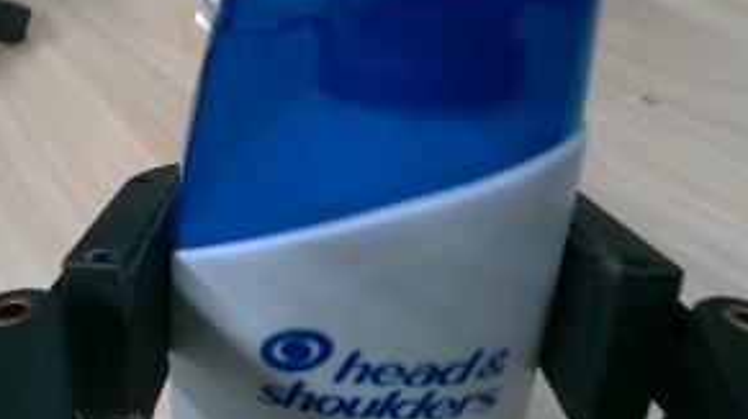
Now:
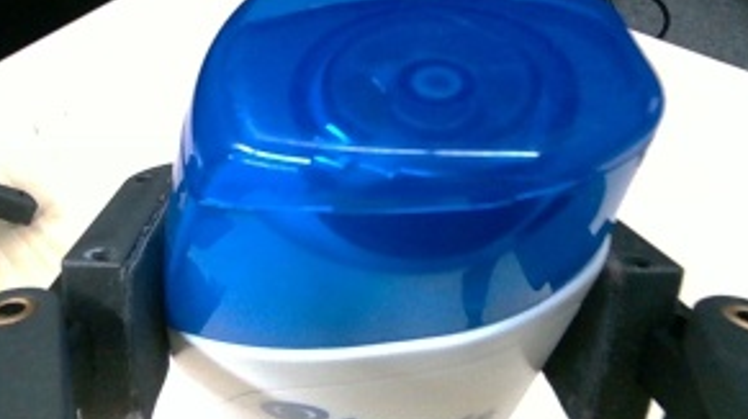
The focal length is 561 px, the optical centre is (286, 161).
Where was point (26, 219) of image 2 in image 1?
out of view
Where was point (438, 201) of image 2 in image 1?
moved
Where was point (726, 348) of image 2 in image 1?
on the gripper
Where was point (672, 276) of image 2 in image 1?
on the gripper
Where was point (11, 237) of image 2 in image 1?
out of view
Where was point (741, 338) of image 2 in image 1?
on the gripper
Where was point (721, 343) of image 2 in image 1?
on the gripper
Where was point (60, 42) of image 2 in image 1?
out of view
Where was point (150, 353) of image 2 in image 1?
on the gripper
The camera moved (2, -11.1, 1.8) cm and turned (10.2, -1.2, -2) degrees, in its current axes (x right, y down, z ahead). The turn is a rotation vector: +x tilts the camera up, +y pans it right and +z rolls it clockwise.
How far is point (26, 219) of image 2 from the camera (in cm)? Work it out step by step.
In image 1: out of view, so can't triangulate
Estimated depth ≈ 33.7 cm
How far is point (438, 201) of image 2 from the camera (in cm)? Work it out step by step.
In image 1: it moved, so can't triangulate
Estimated depth ≈ 5.5 cm
